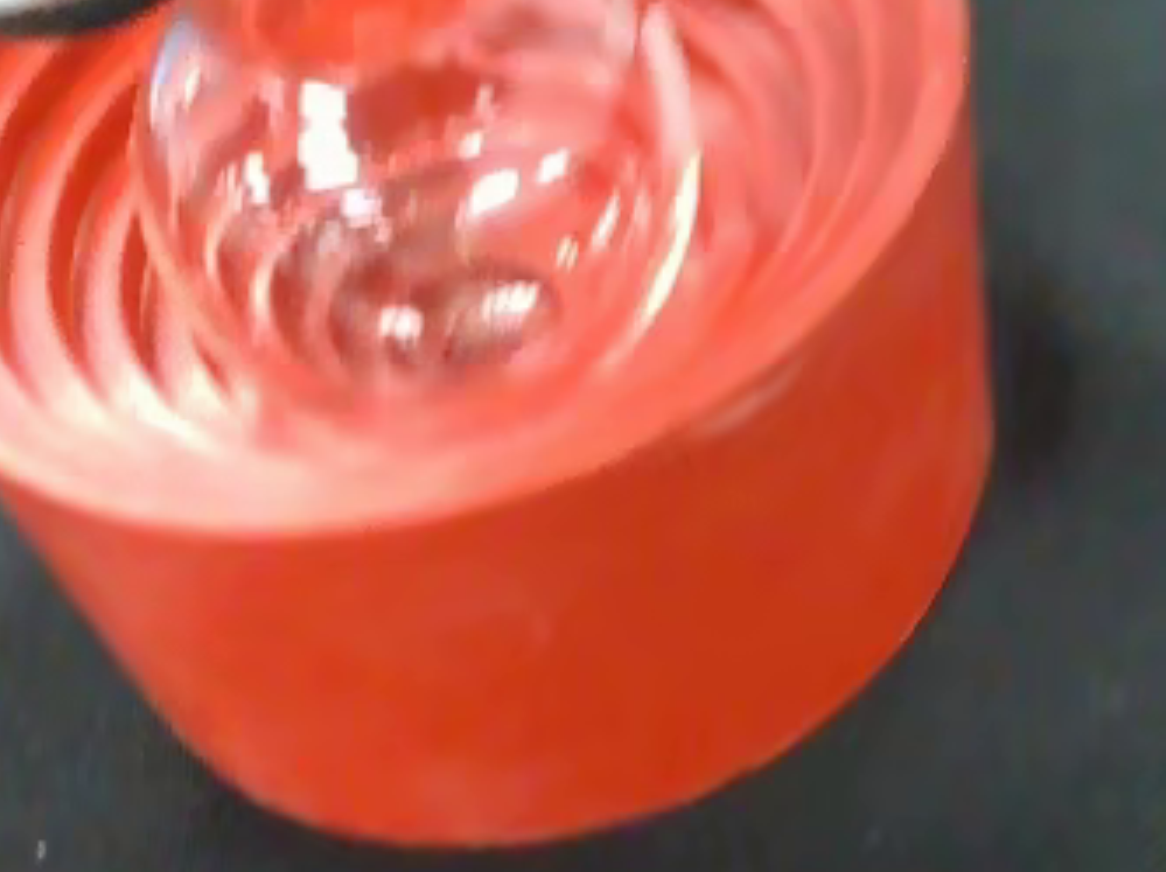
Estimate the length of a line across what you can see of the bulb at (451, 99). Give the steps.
Real span ~ 4.6 cm
Endpoints: (141, 99), (688, 99)
Span in the image = 688 - 141 = 547 px
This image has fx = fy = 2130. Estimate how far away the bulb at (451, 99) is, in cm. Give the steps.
Distance from the camera = focal length * real span / span in the image = 2130 * 4.6 / 547 = 17.9 cm
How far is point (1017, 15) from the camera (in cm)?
23.8
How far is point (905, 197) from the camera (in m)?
0.159
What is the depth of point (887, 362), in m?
0.167
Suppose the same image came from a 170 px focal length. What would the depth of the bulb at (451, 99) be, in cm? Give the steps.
Distance from the camera = focal length * real span / span in the image = 170 * 4.6 / 547 = 1.4 cm
